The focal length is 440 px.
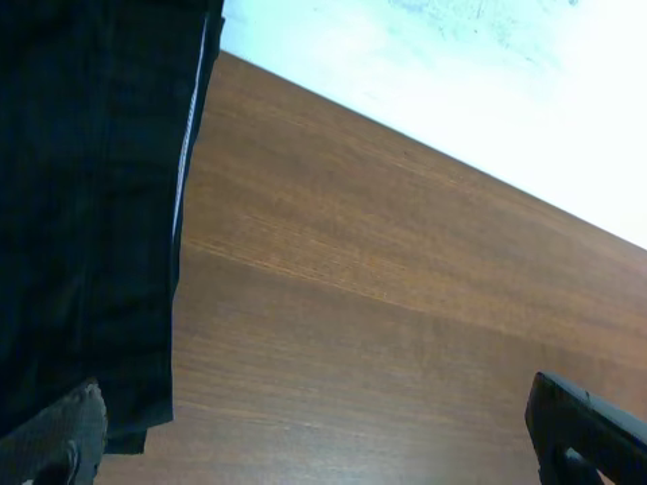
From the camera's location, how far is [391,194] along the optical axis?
14.73 inches

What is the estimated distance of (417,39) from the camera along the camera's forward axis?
31.6 centimetres

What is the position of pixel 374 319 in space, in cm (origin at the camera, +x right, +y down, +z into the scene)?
(4.0, 6.2, 35.1)

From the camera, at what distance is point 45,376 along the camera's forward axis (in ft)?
0.731

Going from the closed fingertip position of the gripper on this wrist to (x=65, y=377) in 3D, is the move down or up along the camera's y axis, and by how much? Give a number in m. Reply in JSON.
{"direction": "down", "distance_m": 0.037}

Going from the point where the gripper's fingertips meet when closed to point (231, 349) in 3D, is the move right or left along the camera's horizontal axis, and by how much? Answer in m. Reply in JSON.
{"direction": "left", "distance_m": 0.061}

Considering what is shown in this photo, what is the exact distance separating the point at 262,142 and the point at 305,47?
2.96 inches

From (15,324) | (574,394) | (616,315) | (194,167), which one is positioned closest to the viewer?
(574,394)

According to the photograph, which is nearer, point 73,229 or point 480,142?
point 73,229

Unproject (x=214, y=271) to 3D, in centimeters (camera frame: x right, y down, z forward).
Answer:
(-7.3, 2.0, 29.6)

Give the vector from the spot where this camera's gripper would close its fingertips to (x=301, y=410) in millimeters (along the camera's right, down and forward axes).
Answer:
(-14, 86, 217)

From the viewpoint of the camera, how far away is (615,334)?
1.648 ft

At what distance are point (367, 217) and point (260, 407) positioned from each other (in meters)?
0.167

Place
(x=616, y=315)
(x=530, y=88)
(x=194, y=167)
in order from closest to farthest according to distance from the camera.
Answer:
1. (x=194, y=167)
2. (x=530, y=88)
3. (x=616, y=315)

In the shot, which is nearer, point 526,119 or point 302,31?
point 302,31

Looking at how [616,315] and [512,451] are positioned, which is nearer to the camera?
[512,451]

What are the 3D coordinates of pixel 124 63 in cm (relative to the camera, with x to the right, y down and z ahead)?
(-11.6, -10.4, 25.3)

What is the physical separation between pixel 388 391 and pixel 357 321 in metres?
0.062

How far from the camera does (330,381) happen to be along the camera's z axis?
326mm

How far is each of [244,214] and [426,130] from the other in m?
0.187

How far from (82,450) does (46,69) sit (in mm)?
233

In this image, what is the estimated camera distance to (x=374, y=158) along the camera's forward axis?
370 millimetres

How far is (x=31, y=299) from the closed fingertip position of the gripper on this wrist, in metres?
0.201

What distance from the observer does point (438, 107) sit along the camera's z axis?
0.366 m

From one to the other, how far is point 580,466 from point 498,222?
1.236 feet

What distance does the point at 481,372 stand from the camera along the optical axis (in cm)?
39.8

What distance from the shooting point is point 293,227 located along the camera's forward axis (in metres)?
0.327
